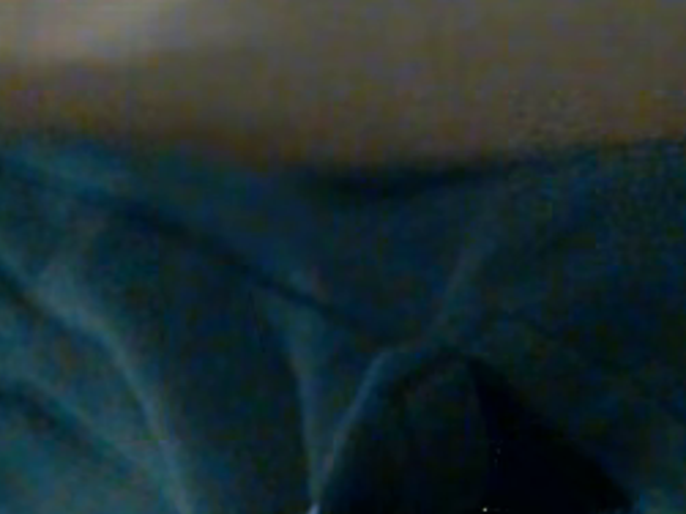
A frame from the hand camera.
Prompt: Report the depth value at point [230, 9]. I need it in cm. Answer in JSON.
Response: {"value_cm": 22.9}

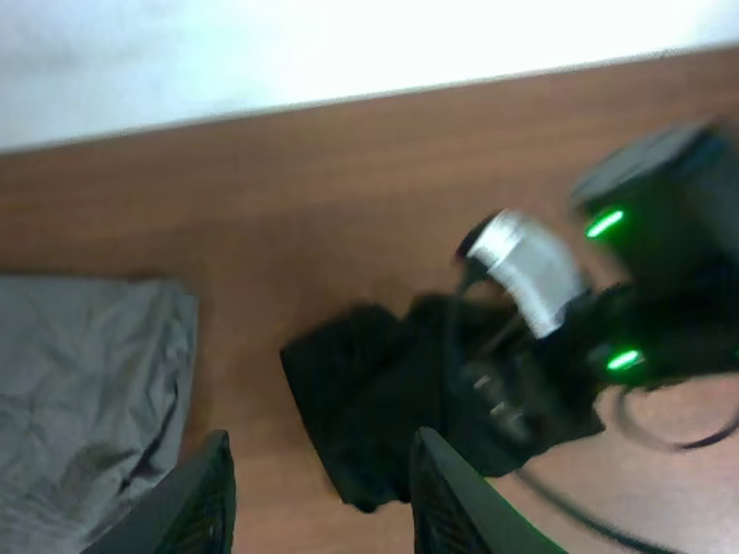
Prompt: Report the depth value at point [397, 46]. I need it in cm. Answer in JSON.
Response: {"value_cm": 60.2}

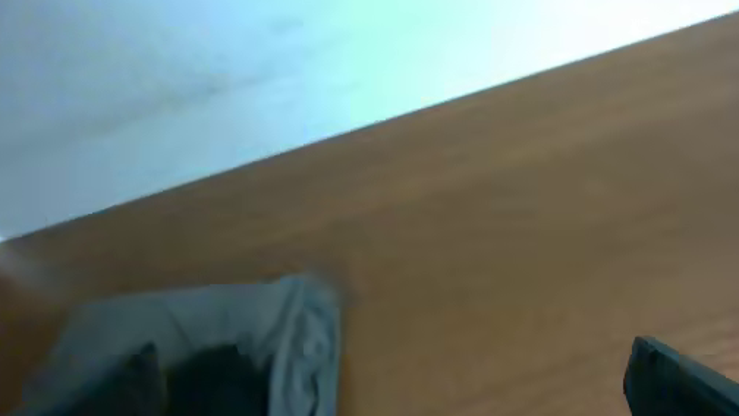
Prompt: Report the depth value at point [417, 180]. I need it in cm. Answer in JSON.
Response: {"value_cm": 56.3}

